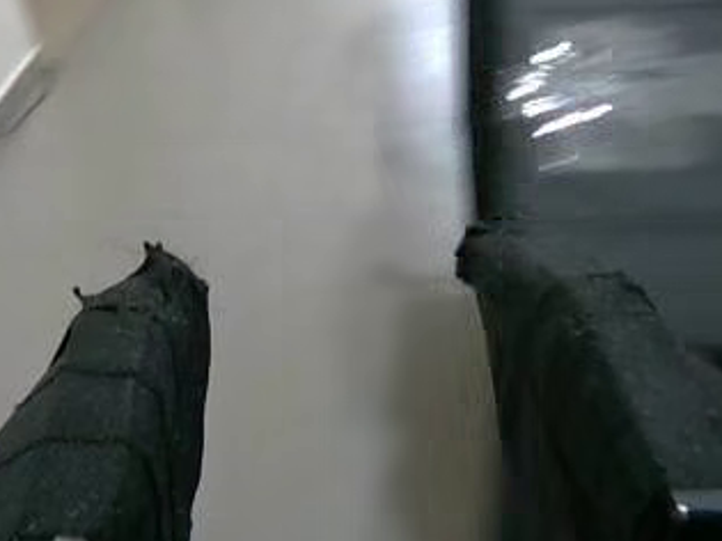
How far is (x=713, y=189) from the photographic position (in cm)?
31.4

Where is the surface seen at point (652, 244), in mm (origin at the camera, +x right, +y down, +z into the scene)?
(89, -9, 293)

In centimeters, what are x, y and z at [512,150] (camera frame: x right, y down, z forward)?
(5.7, -4.6, 35.4)

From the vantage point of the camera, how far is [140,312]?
86mm

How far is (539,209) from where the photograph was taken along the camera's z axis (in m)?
0.32

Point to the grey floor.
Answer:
(283, 136)

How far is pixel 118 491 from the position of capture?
0.216ft

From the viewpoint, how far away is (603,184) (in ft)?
1.06

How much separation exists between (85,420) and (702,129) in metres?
0.32

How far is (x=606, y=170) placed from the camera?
33.0cm

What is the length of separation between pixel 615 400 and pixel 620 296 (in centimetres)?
1.5

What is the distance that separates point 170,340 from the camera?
0.08 meters

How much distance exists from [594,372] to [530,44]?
0.38m

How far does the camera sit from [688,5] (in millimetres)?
443
